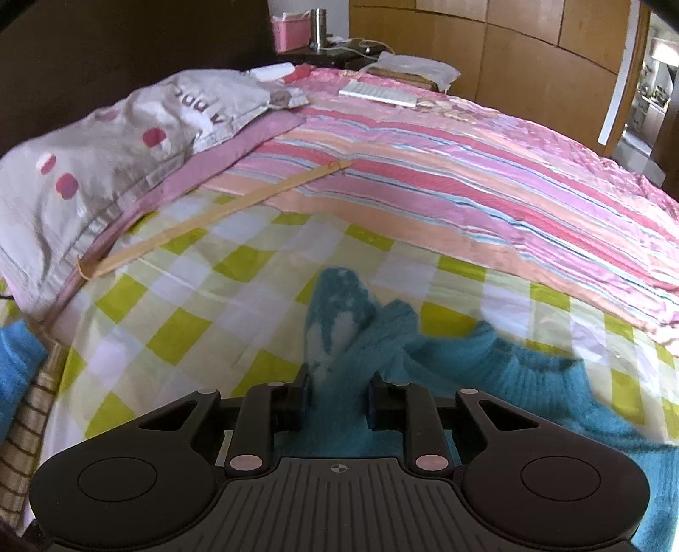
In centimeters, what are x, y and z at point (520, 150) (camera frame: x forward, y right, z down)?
(56.0, 39.6, -31.3)

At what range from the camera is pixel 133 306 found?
0.298 m

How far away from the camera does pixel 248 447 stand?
2.40 inches

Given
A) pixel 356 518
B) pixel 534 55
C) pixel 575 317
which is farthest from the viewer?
pixel 534 55

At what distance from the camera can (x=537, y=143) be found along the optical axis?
0.608 metres

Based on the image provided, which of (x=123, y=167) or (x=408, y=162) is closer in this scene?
(x=123, y=167)

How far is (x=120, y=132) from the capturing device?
0.352m

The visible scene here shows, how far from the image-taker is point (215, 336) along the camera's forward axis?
27.3cm

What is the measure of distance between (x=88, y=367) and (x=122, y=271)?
13.5 cm

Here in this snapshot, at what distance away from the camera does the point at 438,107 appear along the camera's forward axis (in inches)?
28.32

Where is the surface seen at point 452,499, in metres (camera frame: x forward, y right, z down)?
(0.047, 0.021, 0.038)

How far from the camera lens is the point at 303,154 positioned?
0.530 m

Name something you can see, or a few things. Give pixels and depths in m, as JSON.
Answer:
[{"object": "long wooden stick", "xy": [212, 217], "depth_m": 0.405}, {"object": "pink striped quilt", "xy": [488, 178], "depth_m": 0.475}, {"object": "grey dotted pillow", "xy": [110, 145], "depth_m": 0.336}, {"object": "checked bedsheet", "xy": [178, 336], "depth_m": 0.274}, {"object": "small teal knit sweater", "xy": [488, 365], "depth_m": 0.238}]

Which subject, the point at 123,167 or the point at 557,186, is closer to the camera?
the point at 123,167

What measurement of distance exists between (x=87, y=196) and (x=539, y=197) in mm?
697

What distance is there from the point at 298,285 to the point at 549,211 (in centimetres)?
41.8

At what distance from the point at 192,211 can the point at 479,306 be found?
0.395 meters

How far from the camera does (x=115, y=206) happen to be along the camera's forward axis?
354mm
